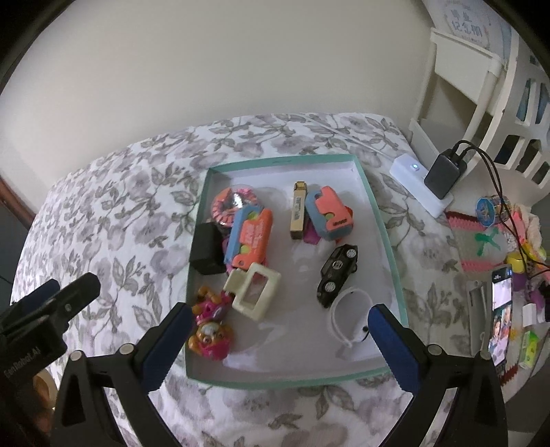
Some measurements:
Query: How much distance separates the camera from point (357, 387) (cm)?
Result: Its depth is about 17.4 centimetres.
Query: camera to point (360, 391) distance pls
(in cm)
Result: 17.2 centimetres from the camera.
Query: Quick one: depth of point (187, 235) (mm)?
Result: Around 280 millimetres.
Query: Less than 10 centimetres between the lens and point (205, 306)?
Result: no
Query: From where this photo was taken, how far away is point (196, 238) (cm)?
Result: Looks like 22.9 centimetres.
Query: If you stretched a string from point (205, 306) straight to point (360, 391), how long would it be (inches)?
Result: The distance is about 7.4 inches.
